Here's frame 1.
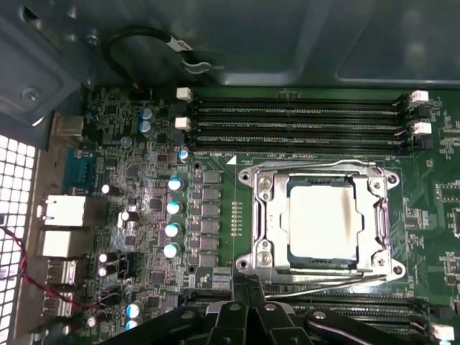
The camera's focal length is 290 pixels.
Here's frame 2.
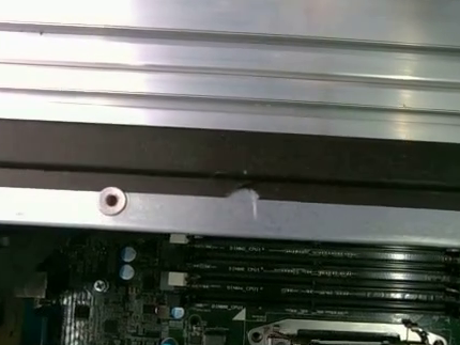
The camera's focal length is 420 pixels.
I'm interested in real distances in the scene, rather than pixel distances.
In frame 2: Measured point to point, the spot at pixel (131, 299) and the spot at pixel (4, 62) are sixteen centimetres apart.
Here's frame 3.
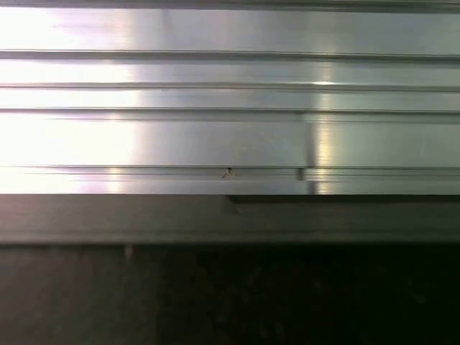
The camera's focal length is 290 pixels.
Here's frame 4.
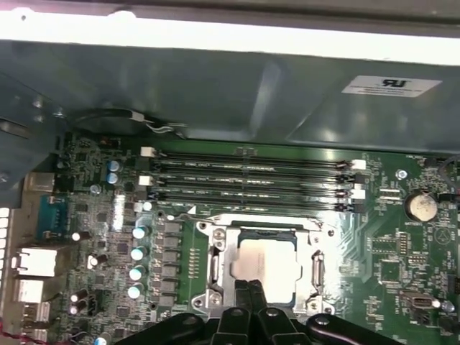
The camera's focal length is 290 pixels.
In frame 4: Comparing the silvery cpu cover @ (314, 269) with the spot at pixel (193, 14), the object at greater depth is the silvery cpu cover @ (314, 269).
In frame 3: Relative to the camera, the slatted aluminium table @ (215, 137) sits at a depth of twenty-one centimetres.
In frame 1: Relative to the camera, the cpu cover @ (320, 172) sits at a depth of eighteen centimetres.
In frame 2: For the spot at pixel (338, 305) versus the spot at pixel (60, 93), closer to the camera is the spot at pixel (338, 305).
